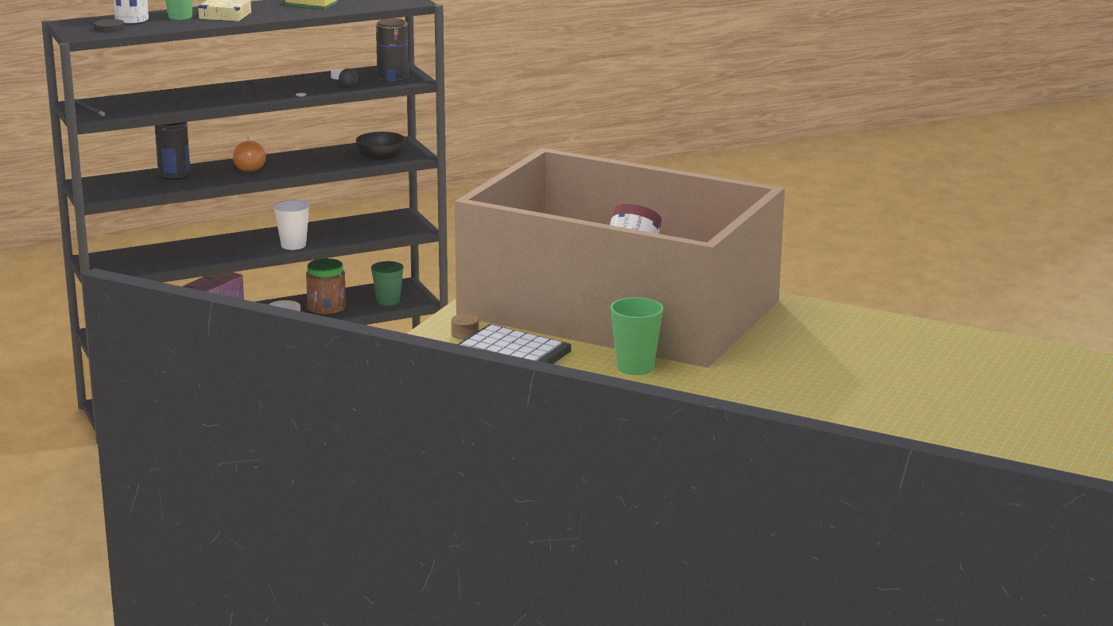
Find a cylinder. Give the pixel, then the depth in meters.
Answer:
(463, 326), 2.748 meters

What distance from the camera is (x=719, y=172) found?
585.8 centimetres

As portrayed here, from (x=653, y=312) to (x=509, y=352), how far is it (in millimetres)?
197

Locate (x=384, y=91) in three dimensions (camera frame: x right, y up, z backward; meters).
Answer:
(-0.357, 0.459, -4.216)

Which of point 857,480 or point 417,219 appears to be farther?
point 417,219

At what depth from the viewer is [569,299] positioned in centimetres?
273.7

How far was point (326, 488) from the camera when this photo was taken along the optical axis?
208.2cm

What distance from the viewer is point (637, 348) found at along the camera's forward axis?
8.639ft

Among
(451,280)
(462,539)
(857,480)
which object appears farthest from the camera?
(451,280)

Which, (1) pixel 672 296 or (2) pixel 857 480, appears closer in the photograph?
(2) pixel 857 480

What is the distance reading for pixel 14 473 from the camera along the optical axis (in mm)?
4109

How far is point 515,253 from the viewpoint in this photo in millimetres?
2751

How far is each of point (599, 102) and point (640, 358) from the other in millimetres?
3242

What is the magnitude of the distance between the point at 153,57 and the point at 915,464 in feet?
12.477

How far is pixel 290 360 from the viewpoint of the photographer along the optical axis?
2043mm

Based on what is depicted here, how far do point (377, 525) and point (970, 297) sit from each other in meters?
3.178

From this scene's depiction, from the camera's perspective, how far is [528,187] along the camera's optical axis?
2.933 metres

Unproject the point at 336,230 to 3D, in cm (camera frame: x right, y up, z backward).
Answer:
(-47.7, 17.8, -440.4)
